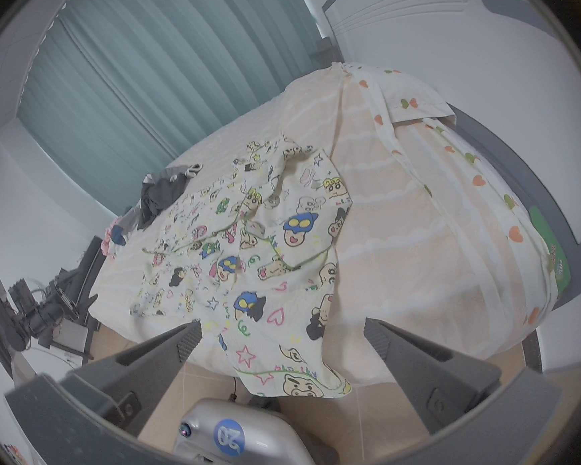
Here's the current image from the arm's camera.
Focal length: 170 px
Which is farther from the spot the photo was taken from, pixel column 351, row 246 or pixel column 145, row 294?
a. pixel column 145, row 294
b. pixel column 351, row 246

a

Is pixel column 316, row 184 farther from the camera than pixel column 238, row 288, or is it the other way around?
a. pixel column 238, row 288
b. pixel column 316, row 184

b

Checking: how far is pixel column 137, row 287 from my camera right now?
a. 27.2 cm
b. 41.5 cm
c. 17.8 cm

b

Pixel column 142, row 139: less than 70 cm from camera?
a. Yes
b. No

b

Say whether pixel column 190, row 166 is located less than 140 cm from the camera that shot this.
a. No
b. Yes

b

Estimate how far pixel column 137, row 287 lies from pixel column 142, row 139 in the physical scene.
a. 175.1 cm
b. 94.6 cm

a

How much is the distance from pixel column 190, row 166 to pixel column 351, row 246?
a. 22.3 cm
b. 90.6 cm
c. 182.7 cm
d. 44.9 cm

b

